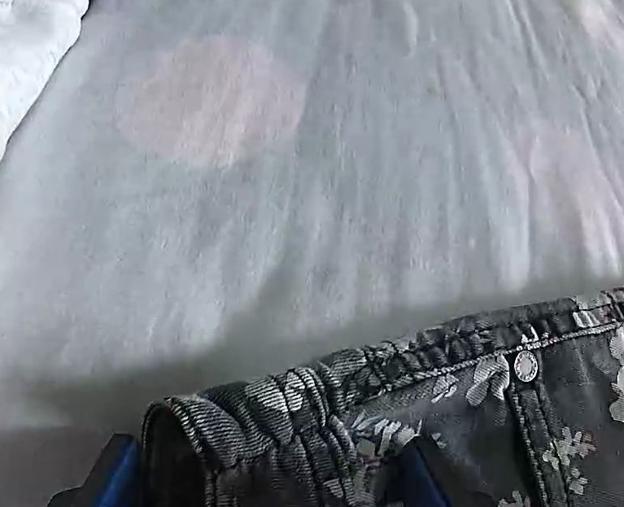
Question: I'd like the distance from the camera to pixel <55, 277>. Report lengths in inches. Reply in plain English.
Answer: In camera coordinates, pixel <55, 277> has a depth of 5.2 in.

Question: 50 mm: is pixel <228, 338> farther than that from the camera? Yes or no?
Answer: yes

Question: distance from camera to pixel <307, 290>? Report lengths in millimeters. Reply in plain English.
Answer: Relative to the camera, pixel <307, 290> sits at a depth of 143 mm.

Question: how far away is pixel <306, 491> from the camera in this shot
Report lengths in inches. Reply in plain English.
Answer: Pixel <306, 491> is at a depth of 3.9 in.

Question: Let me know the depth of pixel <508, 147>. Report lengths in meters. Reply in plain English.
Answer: The range from the camera to pixel <508, 147> is 0.190 m.

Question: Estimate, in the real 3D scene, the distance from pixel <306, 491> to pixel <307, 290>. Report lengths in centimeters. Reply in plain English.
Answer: The Euclidean distance from pixel <306, 491> to pixel <307, 290> measures 6.0 cm.

